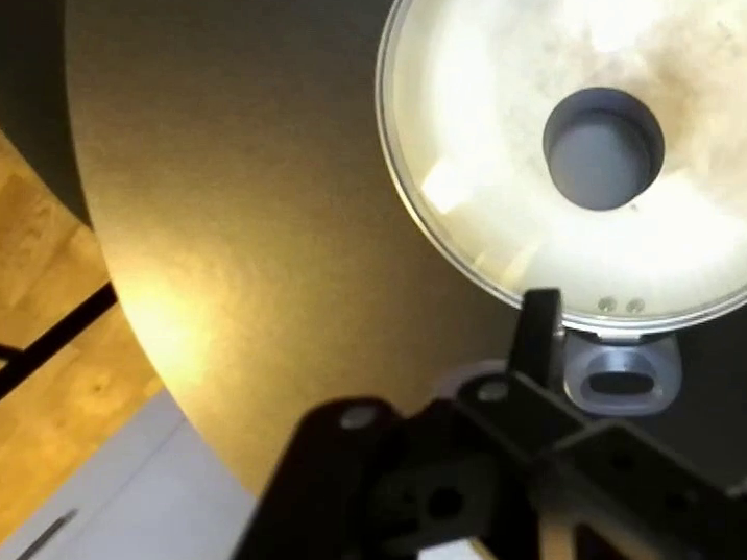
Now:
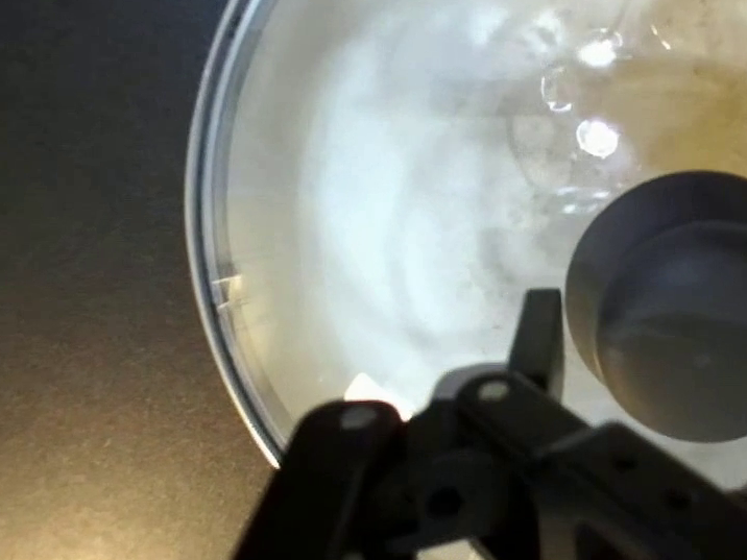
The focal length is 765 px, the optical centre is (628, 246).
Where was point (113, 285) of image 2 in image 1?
[319, 79]
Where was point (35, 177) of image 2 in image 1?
[288, 12]
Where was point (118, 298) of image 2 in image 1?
[321, 87]
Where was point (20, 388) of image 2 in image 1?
[262, 126]
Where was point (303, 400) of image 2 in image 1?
[416, 162]
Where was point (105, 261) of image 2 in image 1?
[318, 65]
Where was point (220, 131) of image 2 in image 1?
[400, 22]
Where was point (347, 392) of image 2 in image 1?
[437, 164]
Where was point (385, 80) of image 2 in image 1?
out of view
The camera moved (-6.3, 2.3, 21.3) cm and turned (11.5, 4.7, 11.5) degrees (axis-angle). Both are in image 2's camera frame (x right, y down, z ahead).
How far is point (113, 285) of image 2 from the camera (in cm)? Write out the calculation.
Same point in image 1: (319, 79)
Lens distortion: small
With the camera's turn undone = (319, 79) rotated by (-11.5, -4.7, -11.5) degrees = (236, 303)
Shift in x = 236 - 113 = 123 px
Pixels from centre = 236 - 628 = -392 px
Depth = (focal length · move right - pixels from centre · move ahead) / shift = (765 · (-6.3) - (-392) · 21.3) / 123 = (-4819.5 - (-8349.6)) / 123 = 3530.1 / 123 = 28.7 cm
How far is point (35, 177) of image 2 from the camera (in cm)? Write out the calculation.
Same point in image 1: (288, 12)
Lens distortion: small
With the camera's turn undone = (288, 12) rotated by (-11.5, -4.7, -11.5) degrees = (197, 243)
Shift in x = 197 - 35 = 162 px
Pixels from centre = 197 - 628 = -431 px
Depth = (focal length · move right - pixels from centre · move ahead) / shift = (765 · (-6.3) - (-431) · 21.3) / 162 = (-4819.5 - (-9180.3)) / 162 = 4360.8 / 162 = 26.9 cm
